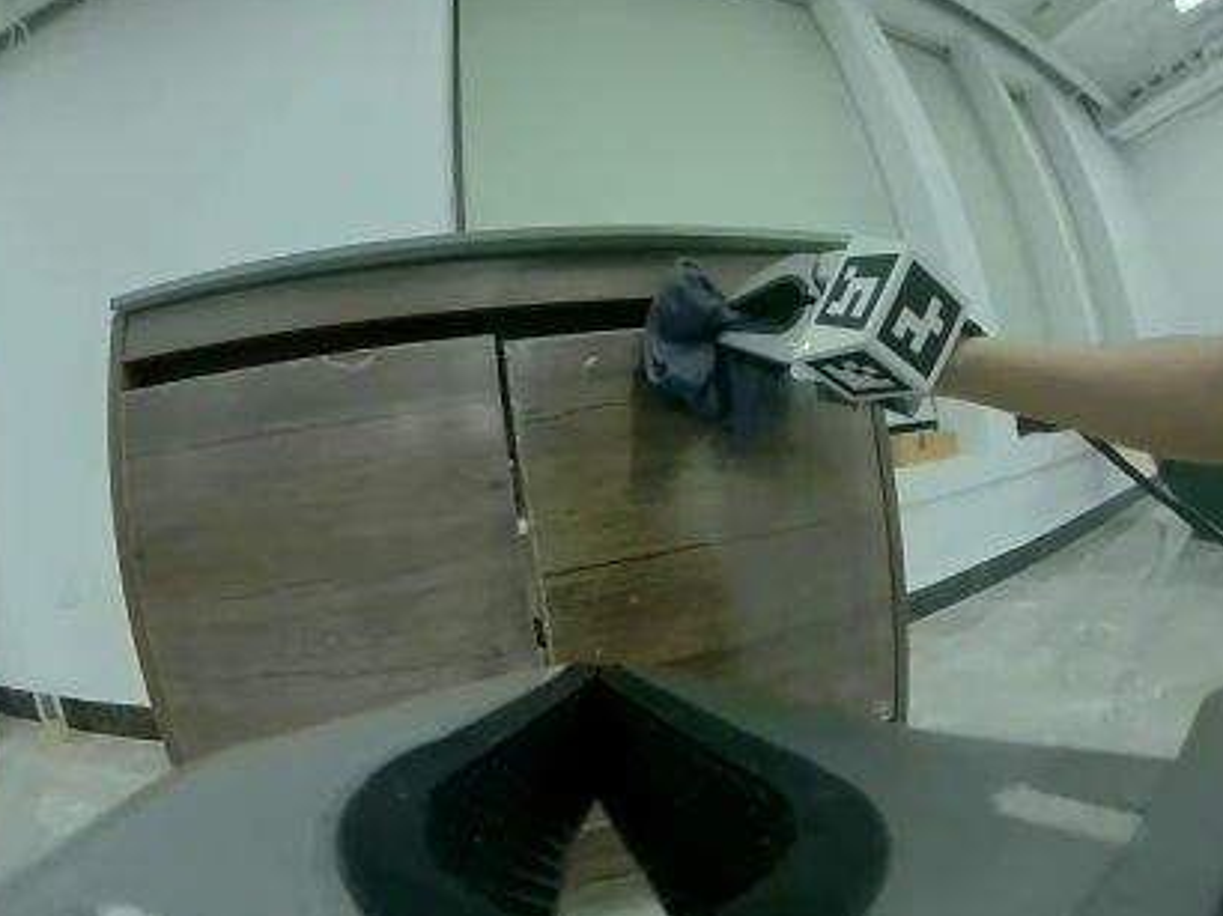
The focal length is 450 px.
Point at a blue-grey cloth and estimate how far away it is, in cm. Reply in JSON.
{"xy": [693, 377], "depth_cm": 36.1}
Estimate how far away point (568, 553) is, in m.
0.36
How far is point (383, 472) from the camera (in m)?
0.34
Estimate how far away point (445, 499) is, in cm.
34.9
